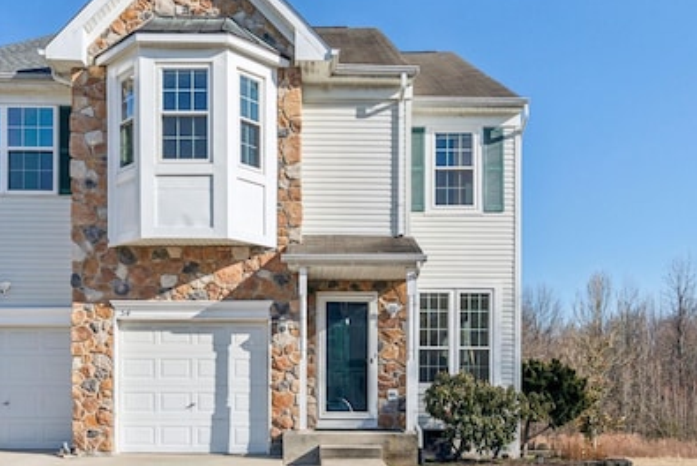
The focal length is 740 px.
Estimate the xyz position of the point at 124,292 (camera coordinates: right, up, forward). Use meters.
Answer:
(-3.70, -0.98, 12.09)

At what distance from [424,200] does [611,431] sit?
449 inches

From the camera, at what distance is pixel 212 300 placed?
1212 cm

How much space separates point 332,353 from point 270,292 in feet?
5.17

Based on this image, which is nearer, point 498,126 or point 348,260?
point 348,260

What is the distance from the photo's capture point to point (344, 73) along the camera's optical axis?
42.6 feet

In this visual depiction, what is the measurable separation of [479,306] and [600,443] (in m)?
6.30

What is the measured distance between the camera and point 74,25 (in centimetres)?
1203

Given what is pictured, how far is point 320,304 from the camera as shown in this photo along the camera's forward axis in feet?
41.9

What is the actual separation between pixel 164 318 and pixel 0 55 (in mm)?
6233

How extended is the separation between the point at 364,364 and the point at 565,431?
29.4 feet

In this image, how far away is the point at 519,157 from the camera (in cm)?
1411

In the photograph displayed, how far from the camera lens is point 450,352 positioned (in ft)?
45.1

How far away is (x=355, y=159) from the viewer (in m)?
13.2

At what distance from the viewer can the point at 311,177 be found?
13.1 meters

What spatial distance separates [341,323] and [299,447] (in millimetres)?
2292

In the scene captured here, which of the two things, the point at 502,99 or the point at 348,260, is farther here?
the point at 502,99

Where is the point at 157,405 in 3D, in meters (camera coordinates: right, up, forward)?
(-3.16, -2.86, 12.12)

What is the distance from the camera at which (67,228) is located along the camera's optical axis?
13.0 metres

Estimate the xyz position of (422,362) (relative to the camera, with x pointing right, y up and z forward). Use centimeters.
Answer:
(137, -241, 1374)
